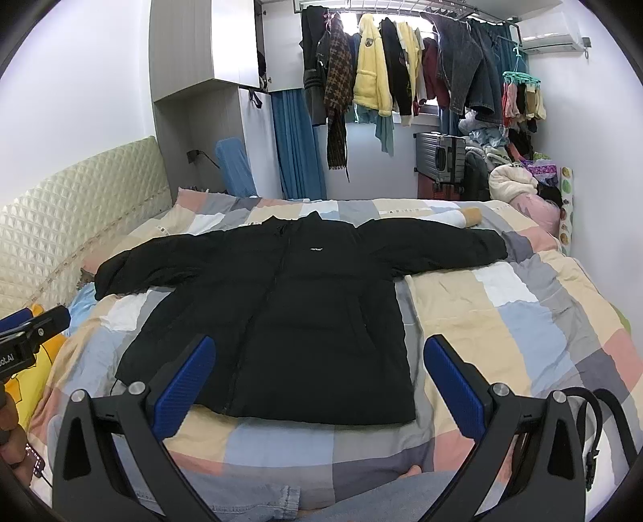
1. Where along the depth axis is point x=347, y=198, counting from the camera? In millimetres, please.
2536 millimetres
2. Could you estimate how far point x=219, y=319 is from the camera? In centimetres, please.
46.8 centimetres
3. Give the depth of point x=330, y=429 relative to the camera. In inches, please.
12.1 inches
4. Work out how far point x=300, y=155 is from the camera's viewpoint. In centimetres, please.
218.8 centimetres
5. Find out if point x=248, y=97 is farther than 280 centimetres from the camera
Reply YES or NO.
NO
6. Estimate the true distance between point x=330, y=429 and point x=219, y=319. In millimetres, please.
302 millimetres
